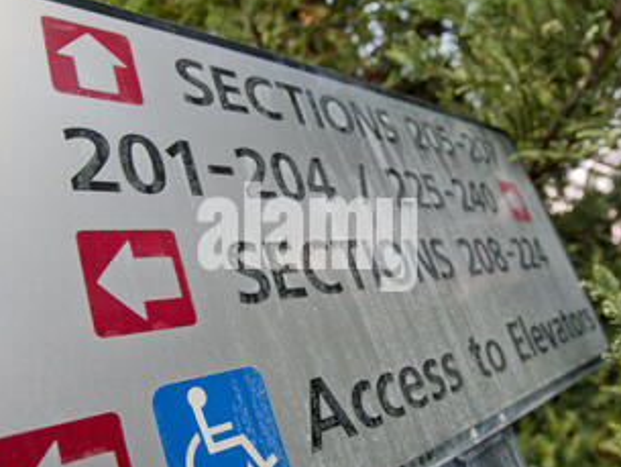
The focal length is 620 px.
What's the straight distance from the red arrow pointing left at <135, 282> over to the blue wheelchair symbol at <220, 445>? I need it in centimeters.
Approximately 19.6 cm.
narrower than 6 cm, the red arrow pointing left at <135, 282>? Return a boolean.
false
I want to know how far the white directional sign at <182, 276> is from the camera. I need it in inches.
Looks like 27.9 in.
